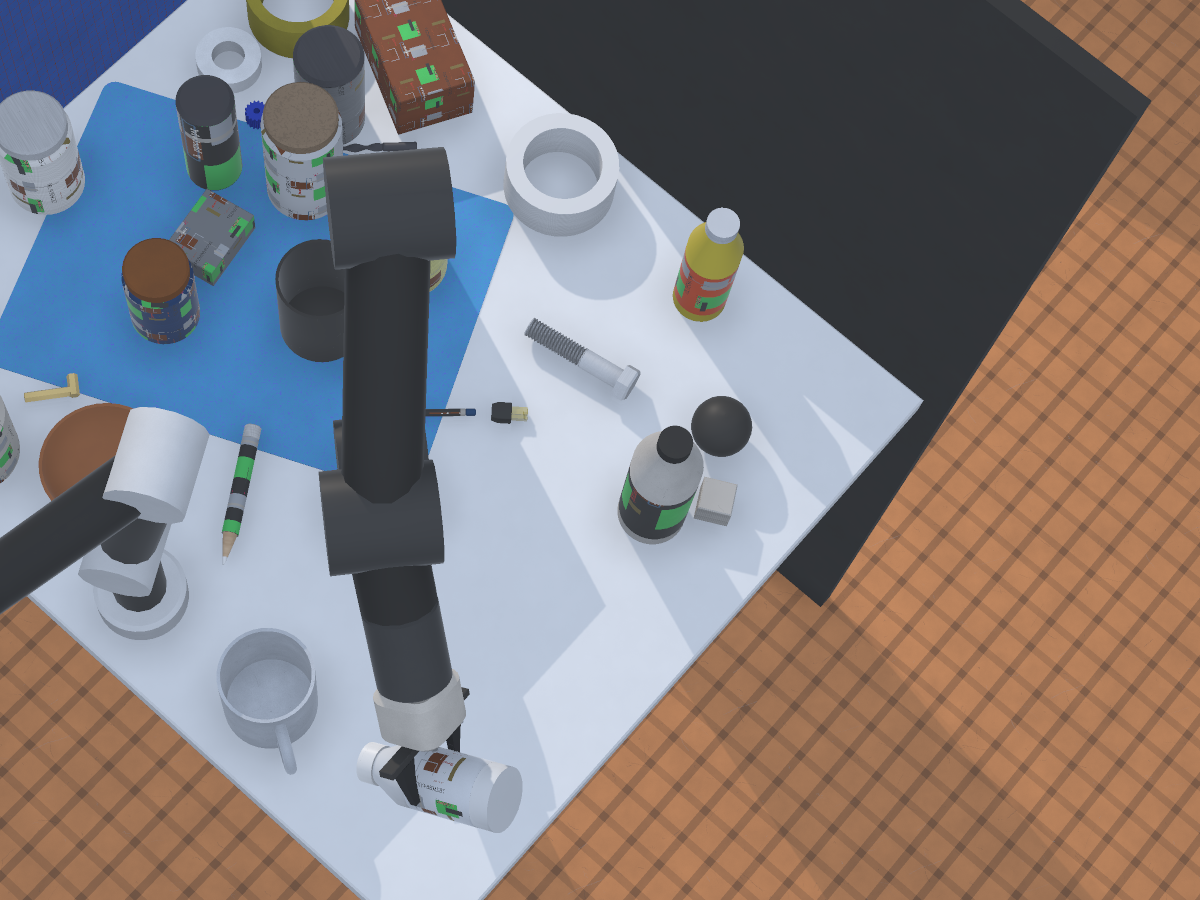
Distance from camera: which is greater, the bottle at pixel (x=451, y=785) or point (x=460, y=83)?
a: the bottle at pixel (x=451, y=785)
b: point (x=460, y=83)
b
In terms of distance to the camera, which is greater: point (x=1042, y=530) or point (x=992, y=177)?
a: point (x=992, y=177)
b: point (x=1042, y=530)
b
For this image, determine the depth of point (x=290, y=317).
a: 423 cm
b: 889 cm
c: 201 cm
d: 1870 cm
c
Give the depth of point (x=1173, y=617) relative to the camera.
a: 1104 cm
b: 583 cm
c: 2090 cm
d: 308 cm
d
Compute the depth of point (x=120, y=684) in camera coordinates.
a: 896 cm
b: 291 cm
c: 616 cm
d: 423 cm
b
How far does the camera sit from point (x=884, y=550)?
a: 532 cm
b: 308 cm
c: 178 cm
b
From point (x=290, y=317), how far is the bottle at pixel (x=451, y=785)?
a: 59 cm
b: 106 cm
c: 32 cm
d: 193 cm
a
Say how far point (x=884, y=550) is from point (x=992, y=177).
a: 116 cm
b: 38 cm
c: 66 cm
a
